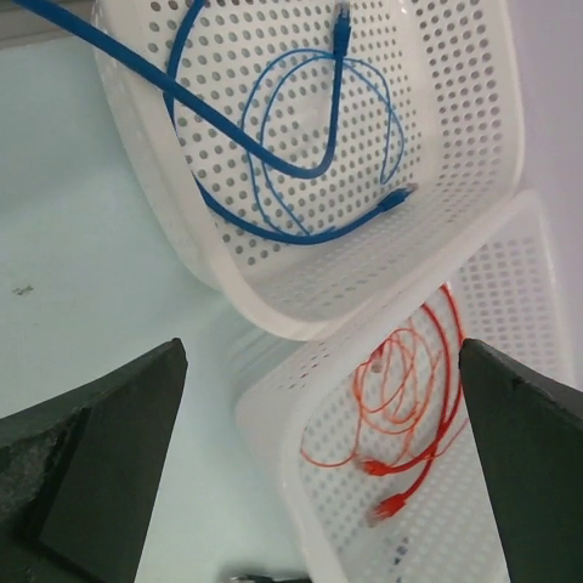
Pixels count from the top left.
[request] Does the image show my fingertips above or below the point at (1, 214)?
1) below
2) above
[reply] 1
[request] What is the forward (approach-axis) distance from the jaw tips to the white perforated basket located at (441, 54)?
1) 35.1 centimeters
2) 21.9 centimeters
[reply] 1
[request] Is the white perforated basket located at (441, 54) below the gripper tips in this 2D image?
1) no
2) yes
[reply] 1
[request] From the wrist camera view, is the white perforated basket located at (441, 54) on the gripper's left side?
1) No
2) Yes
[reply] 1
